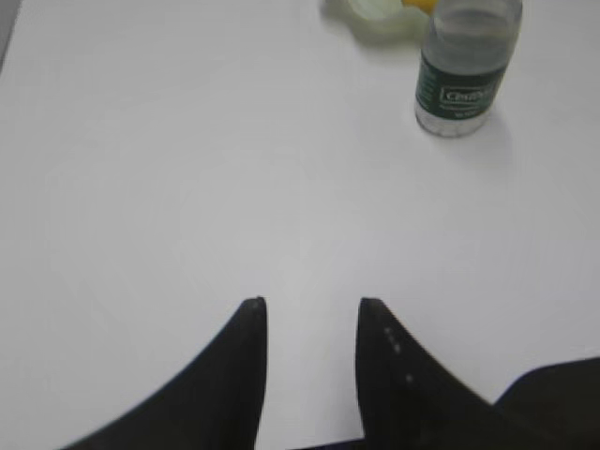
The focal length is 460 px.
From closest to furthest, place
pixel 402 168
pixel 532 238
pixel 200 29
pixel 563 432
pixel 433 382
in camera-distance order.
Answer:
pixel 433 382 < pixel 563 432 < pixel 532 238 < pixel 402 168 < pixel 200 29

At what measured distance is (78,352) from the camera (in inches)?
13.28

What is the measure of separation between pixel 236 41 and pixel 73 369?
1.095 ft

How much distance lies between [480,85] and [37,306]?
0.370 metres

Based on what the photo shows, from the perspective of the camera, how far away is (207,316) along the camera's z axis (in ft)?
1.112

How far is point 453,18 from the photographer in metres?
0.297

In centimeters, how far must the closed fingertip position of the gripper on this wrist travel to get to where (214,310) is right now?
23.4

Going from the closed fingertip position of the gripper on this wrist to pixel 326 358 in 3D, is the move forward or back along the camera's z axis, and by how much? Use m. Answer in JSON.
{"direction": "forward", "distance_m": 0.196}

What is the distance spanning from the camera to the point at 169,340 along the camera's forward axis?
0.334 m

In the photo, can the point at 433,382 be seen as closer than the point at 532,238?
Yes

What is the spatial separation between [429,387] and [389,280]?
26.4 centimetres

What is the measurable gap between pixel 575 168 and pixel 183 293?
31.8 cm

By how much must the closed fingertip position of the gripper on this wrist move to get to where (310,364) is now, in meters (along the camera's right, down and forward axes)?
(0.005, 0.071, 0.195)

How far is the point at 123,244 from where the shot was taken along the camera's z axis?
0.375 metres

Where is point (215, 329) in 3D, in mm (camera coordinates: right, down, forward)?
(-61, 88, 334)

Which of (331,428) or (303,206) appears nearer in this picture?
(331,428)

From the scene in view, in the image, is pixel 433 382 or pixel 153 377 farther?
pixel 153 377

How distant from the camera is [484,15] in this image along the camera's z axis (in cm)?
29.0

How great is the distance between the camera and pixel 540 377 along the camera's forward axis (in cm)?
29.4

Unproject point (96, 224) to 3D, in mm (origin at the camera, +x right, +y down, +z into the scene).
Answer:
(-170, 14, 387)

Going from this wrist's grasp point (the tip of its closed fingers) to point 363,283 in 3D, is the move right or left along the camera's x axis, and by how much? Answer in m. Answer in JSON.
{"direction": "right", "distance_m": 0.043}

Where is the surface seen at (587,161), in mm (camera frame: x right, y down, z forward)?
(225, -36, 364)

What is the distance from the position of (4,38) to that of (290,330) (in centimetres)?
45.6

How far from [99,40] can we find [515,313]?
476mm

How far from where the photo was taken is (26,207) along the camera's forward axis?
403 mm

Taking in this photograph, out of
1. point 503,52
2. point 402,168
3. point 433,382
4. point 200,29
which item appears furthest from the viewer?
point 200,29

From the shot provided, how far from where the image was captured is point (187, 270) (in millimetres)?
358
